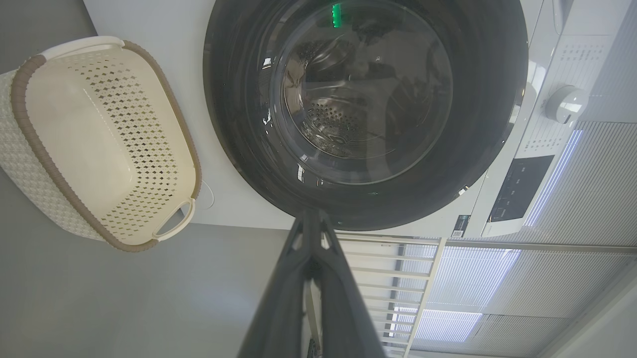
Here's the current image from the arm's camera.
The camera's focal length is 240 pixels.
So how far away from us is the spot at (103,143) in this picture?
Around 42.1 cm

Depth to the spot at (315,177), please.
Around 45.4 cm

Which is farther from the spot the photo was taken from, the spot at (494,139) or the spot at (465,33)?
The spot at (494,139)

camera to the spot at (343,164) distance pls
Around 45.9 cm

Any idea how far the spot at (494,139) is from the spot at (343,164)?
Around 23.8 cm

